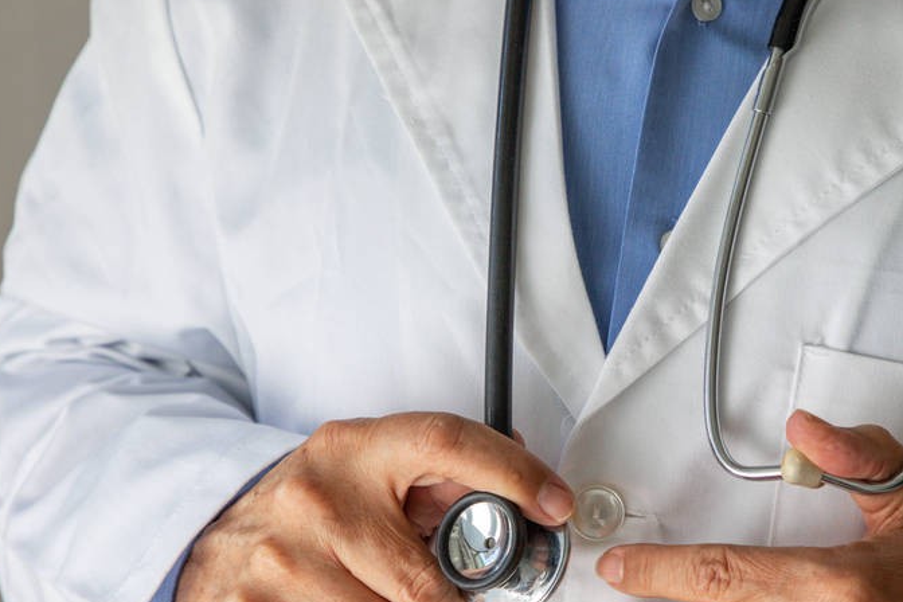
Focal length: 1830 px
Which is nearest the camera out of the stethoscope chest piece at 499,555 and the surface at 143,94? stethoscope chest piece at 499,555
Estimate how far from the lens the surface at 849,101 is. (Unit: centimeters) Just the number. 74.0
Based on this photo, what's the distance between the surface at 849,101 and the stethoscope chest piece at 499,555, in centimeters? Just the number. 23.2
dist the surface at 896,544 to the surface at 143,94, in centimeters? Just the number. 39.4
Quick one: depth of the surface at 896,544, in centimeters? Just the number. 70.6
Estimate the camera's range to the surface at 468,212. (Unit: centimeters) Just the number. 74.6
